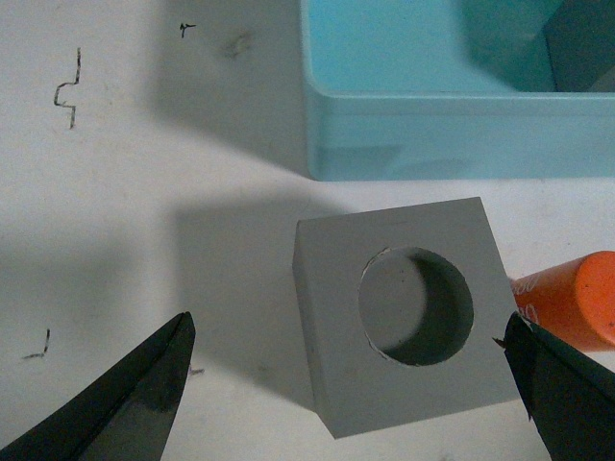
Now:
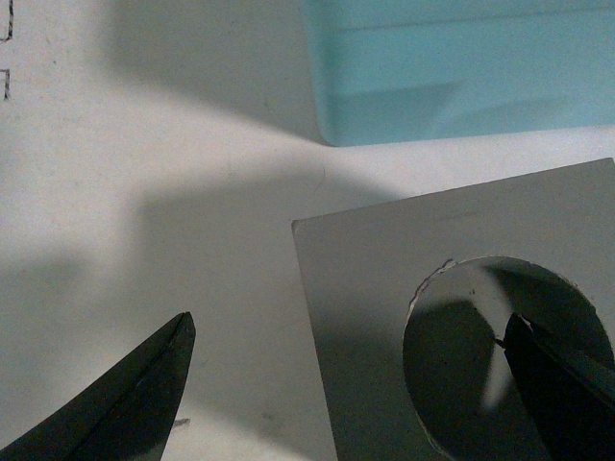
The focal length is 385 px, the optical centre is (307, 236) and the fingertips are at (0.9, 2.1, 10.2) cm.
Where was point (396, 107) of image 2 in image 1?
[362, 158]
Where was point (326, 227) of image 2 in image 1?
[316, 225]
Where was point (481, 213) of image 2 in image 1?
[406, 223]
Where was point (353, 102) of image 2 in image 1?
[334, 153]
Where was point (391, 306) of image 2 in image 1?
[352, 271]
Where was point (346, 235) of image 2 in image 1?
[327, 230]
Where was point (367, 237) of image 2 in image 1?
[339, 232]
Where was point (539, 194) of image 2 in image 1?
[439, 214]
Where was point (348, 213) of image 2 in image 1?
[329, 218]
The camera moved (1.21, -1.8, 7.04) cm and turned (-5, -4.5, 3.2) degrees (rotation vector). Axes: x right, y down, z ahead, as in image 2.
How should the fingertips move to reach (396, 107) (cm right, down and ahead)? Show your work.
In image 1: (362, 158)
Lens distortion: small
Corrected for the turn = (362, 158) rotated by (5, 4.5, -3.2) degrees = (389, 117)
Disparity in y = 117 - 107 = 10 px
Pixels from centre = 117 - 236 = -119 px
Depth = (focal length * move down - pixels from centre * move ahead) / disparity = (385 * (-1.8) - (-119) * 7.04) / 10 = (-693 - (-837.76)) / 10 = 144.76 / 10 = 14.5 cm
Right of the camera = (x - centre x) * depth / focal length = (396 - 307) * 14.5 / 385 = 3.4 cm
Down from the camera = (y - centre y) * depth / focal length = (107 - 236) * 14.5 / 385 = -4.9 cm
Offset = (right, down, depth) - fingertips = (3.4, -4.9, 14.5) - (0.9, 2.1, 10.2) = (2.5, -7.0, 4.3) cm
Is that point where the fingertips would close? no
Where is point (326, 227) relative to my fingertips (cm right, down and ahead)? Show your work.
In image 1: (316, 225)
Lens distortion: small
Corrected for the turn = (316, 225) rotated by (5, 4.5, -3.2) degrees = (345, 190)
Disparity in y = 190 - 227 = -37 px
Pixels from centre = 190 - 236 = -46 px
Depth = (focal length * move down - pixels from centre * move ahead) / disparity = (385 * (-1.8) - (-46) * 7.04) / (-37) = (-693 - (-323.84)) / (-37) = -369.16 / (-37) = 10.0 cm
Right of the camera = (x - centre x) * depth / focal length = (326 - 307) * 10.0 / 385 = 0.5 cm
Down from the camera = (y - centre y) * depth / focal length = (227 - 236) * 10.0 / 385 = -0.2 cm
Offset = (right, down, depth) - fingertips = (0.5, -0.2, 10.0) - (0.9, 2.1, 10.2) = (-0.4, -2.3, -0.2) cm
Is that point where the fingertips would close? no
